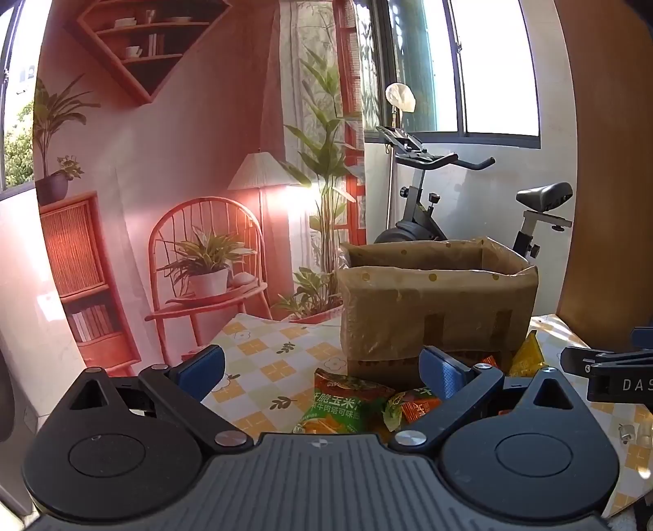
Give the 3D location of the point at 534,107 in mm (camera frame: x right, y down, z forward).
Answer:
(1032, -814, 1034)

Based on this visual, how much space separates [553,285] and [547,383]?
143.3 centimetres

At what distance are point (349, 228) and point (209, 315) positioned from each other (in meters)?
0.665

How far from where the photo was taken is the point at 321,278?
1.257 meters

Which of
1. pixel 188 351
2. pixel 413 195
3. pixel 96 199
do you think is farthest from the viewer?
pixel 413 195

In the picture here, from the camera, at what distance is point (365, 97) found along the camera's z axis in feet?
5.530

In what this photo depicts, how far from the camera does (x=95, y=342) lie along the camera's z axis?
77.1cm

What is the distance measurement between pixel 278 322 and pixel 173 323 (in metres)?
0.432

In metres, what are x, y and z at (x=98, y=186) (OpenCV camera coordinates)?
(-0.639, -0.259, 0.679)

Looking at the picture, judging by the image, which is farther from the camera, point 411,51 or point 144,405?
point 411,51

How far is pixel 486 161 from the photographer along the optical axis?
1.184 m

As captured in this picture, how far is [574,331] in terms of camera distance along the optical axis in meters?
0.605

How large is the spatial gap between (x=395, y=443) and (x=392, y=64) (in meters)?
2.189

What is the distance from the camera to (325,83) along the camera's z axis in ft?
3.318

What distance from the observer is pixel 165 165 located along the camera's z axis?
0.787 metres

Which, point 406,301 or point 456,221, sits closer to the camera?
point 406,301

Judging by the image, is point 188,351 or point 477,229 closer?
point 188,351

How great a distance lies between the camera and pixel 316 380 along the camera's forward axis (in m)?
0.446

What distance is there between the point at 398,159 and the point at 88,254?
3.809 ft

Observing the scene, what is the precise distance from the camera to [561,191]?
2.473 feet

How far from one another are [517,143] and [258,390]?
1479 mm

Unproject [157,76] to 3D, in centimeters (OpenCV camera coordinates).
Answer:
(-49.2, -59.8, 67.4)

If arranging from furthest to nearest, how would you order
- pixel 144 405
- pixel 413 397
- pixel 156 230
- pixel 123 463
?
1. pixel 156 230
2. pixel 413 397
3. pixel 144 405
4. pixel 123 463
